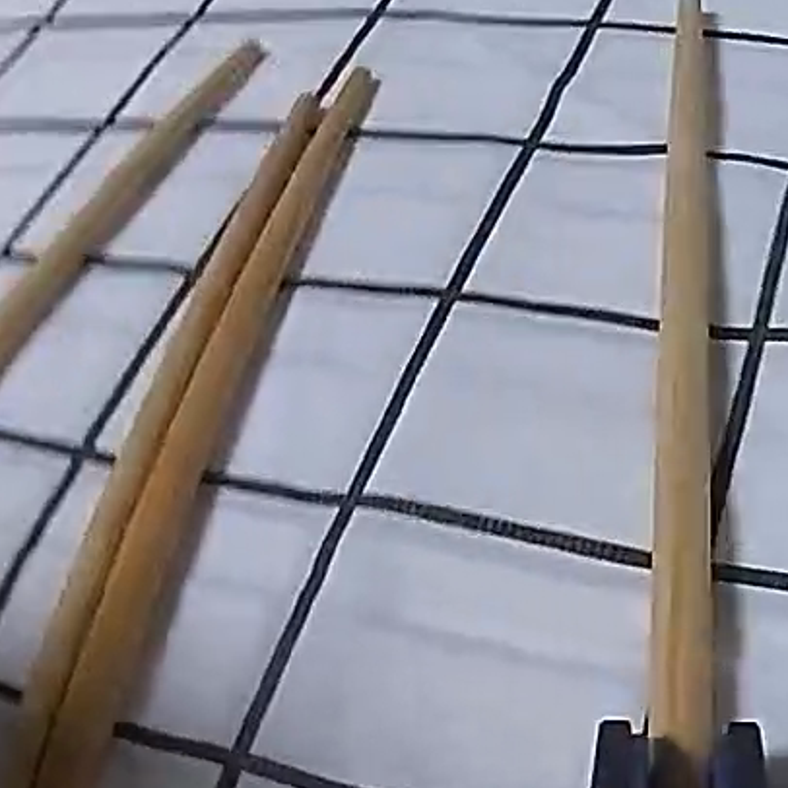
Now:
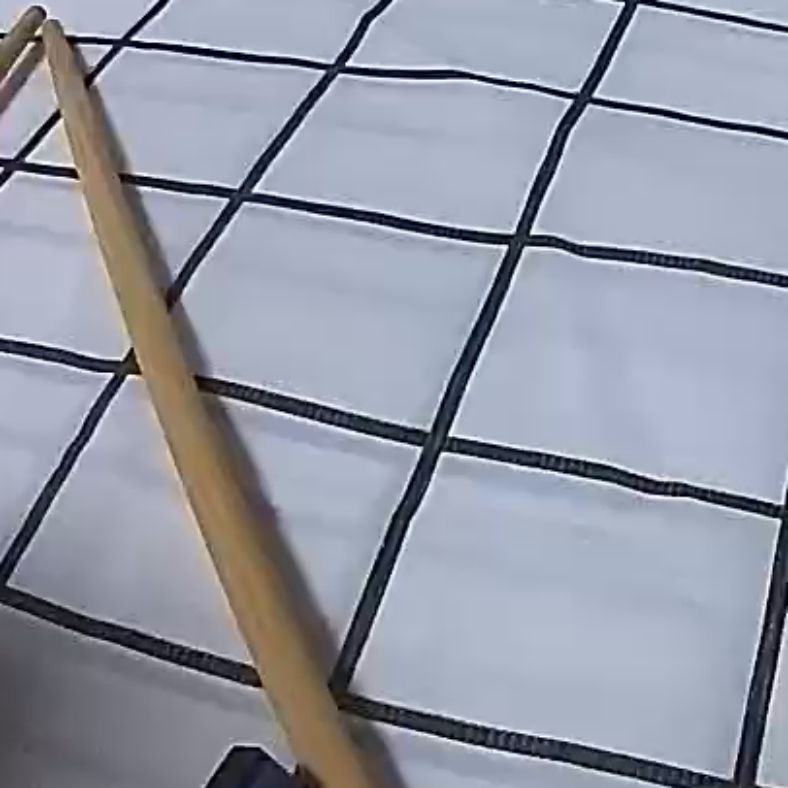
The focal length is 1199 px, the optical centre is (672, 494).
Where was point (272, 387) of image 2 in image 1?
[519, 516]
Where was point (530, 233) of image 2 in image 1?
[770, 326]
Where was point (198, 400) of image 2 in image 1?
[436, 535]
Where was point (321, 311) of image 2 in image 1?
[556, 427]
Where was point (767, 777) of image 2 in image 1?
out of view
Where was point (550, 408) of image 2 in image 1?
out of view
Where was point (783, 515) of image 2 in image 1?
out of view
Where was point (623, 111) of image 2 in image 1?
out of view
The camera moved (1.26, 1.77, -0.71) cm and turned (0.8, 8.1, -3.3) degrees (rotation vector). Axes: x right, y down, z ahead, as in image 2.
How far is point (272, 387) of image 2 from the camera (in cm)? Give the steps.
In image 1: (519, 516)
Lens distortion: too large to triangulate
Depth: about 15.6 cm
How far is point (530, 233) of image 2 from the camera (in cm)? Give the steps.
In image 1: (770, 326)
Lens distortion: small
Without the rotation = (770, 326) rotated by (-0.8, -8.1, 3.3) degrees = (609, 344)
Shift in y = 344 - 233 = 111 px
Pixels from centre = 344 - 494 = -150 px
Depth = (focal length * move down - pixels from centre * move ahead) / shift = (1199 * 1.77 - (-150) * (-0.71)) / 111 = (2122.23 - 106.5) / 111 = 2015.73 / 111 = 18.2 cm
